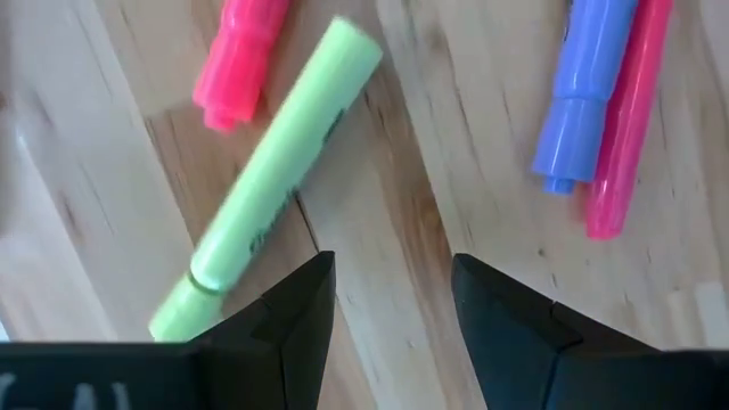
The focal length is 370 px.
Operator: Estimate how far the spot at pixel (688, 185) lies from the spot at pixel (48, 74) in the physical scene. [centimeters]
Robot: approx. 21.8 centimeters
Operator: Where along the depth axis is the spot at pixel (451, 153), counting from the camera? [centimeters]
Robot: approx. 12.3 centimeters
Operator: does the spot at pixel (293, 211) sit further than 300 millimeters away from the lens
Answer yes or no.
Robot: no
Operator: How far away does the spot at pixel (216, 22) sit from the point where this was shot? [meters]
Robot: approx. 0.119 meters
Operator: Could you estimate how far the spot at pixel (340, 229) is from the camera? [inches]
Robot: approx. 5.0 inches
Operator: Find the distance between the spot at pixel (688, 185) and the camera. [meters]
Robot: approx. 0.121 meters
